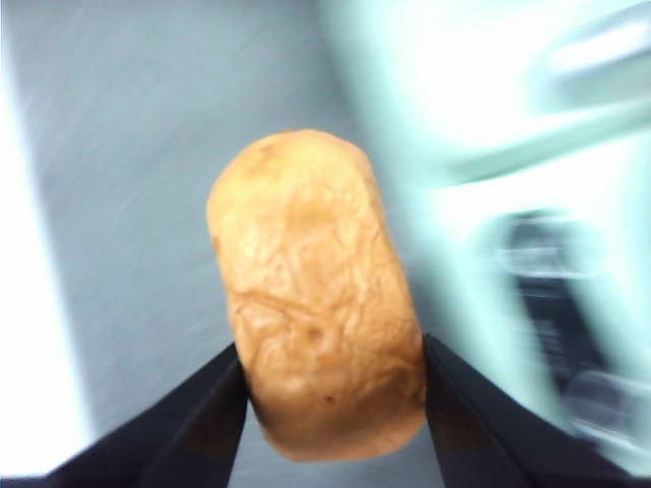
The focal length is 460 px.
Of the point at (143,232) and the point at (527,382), the point at (527,382) is higher.
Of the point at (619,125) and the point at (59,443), the point at (619,125) is higher.
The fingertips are 15.9 cm off the table.
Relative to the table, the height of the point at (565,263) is 5.9 cm.
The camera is 28.5 cm above the table.
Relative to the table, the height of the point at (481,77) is 9.5 cm.
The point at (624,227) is 6.9 cm above the table.
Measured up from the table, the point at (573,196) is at 6.1 cm.
